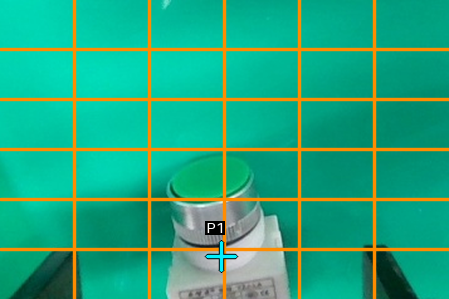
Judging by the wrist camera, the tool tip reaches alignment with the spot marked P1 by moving up.
